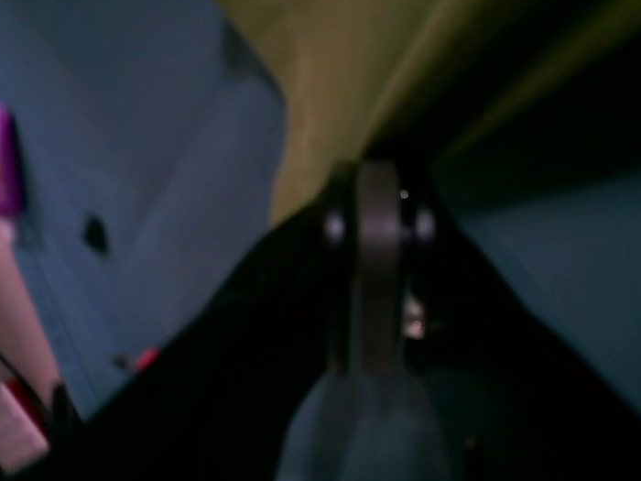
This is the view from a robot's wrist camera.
pixel (529, 191) distance from viewpoint (centimeters) = 9.8
lens-to-pixel (59, 175) distance (centimeters) = 27.2
nearer item, pixel (110, 24) vs pixel (73, 100) = pixel (110, 24)
pixel (235, 4) depth (from camera) (centimeters) = 13.6
measured distance pixel (73, 100) to pixel (529, 191) (centimeters) = 20.9
distance pixel (143, 61) to pixel (59, 175) (centimeters) = 11.7
pixel (5, 197) / pixel (110, 24) distance (centimeters) = 16.6
